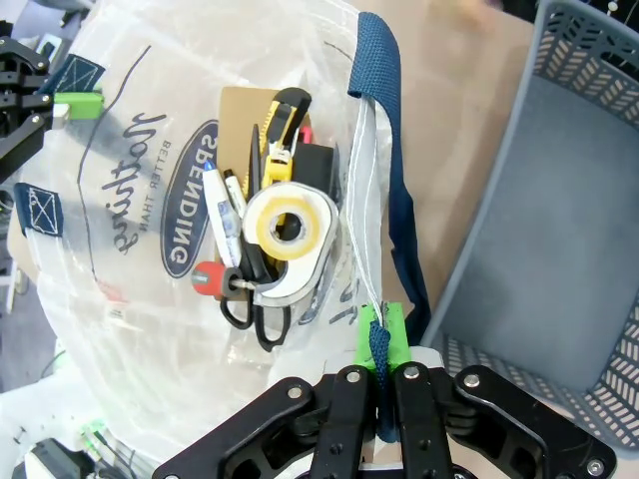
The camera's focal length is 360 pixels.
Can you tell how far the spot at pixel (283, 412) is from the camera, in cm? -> 9.0 centimetres.
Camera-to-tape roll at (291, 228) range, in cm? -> 22.1 centimetres.
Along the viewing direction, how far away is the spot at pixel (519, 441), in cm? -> 7.4 centimetres.
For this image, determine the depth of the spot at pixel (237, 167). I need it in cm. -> 24.5 centimetres.
